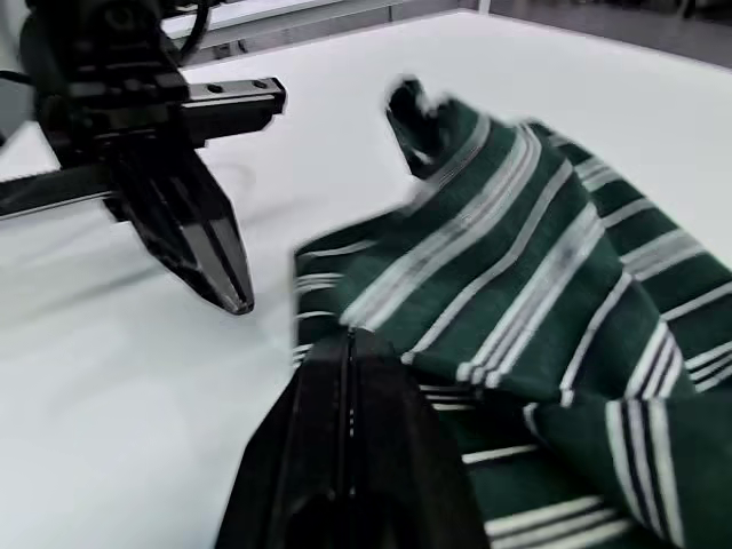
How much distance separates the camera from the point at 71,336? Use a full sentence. The camera is separated from the point at 71,336 by 7.1 in.
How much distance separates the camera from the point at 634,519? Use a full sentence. The camera is separated from the point at 634,519 by 3.9 in.
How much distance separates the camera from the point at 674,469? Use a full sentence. The camera is separated from the point at 674,469 by 3.7 in.
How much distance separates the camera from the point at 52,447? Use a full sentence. The camera is separated from the point at 52,447 by 5.4 in.
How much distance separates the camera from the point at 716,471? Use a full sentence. The camera is separated from the point at 716,471 by 3.6 in.
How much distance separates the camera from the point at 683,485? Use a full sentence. The camera is separated from the point at 683,485 by 3.7 in.
